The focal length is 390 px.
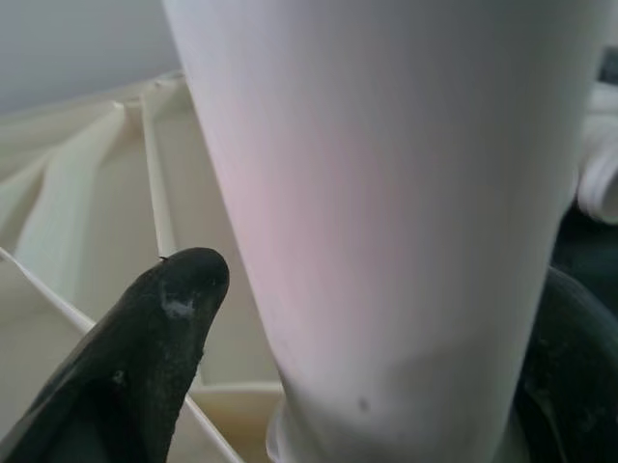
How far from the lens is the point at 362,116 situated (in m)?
0.040

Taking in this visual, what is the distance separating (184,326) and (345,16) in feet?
0.188

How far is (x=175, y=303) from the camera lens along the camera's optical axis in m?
0.070

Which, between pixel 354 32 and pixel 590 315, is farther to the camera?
pixel 590 315

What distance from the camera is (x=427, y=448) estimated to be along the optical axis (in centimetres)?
6.0

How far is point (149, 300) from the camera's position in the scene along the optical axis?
6.6cm

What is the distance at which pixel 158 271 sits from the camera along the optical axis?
8.0 centimetres

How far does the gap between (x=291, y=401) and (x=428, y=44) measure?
0.204 feet

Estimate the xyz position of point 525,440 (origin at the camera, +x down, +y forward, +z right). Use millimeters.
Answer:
(37, 65, 37)

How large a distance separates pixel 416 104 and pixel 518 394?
0.054m

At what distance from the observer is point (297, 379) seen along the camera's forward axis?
0.064 metres

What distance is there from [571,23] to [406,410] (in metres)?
0.062

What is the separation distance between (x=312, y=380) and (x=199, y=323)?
2.7 centimetres

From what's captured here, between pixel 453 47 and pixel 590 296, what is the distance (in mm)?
50

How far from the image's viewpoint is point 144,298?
0.067 meters

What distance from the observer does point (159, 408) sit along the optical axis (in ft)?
0.205

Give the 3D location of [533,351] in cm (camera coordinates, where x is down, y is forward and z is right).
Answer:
(2.1, 6.4, 3.7)

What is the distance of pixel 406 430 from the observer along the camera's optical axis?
0.058 meters

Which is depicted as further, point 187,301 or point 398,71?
point 187,301

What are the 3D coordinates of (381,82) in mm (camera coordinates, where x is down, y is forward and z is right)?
(-14, 39, 7)

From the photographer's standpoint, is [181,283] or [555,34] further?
[181,283]
